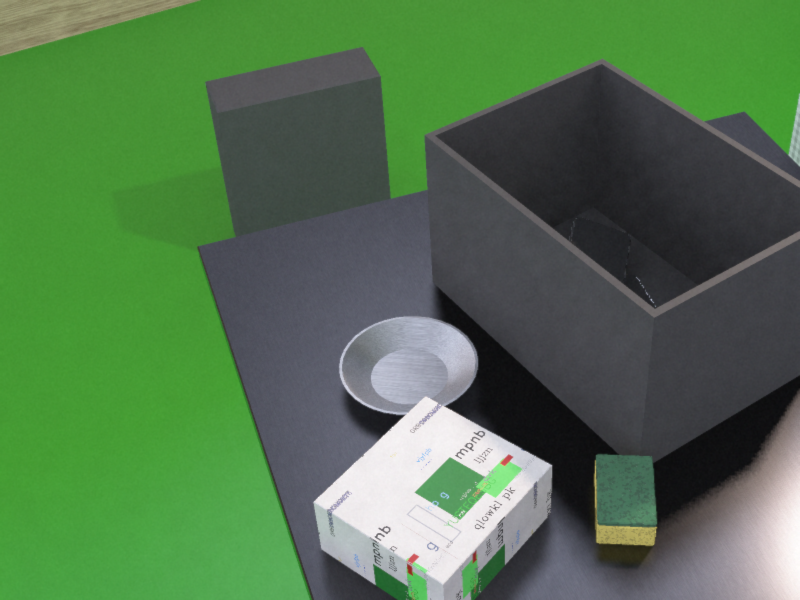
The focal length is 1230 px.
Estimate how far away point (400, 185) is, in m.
3.277
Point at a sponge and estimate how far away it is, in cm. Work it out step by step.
Location: (625, 500)
Edge pixels: (625, 455), (625, 543)
Size in the image = 543 - 455 = 88 px
Real size ~ 9.2 cm
Distance = focal length * real size / size in the image = 1230 * 9.2 / 88 = 128.6 cm
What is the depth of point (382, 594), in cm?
119.6
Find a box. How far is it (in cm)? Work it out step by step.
Location: (434, 507)
Edge pixels: (368, 579), (496, 435)
Size in the image = sqrt((496 - 368)**2 + (579 - 435)**2) = 193 px
Real size ~ 19.0 cm
Distance = focal length * real size / size in the image = 1230 * 19.0 / 193 = 121.1 cm
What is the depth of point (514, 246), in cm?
131.6
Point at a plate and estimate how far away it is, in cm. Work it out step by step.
Location: (408, 364)
Edge pixels: (341, 379), (474, 349)
Size in the image = sqrt((474 - 341)**2 + (379 - 349)**2) = 136 px
Real size ~ 15.7 cm
Distance = focal length * real size / size in the image = 1230 * 15.7 / 136 = 142.0 cm
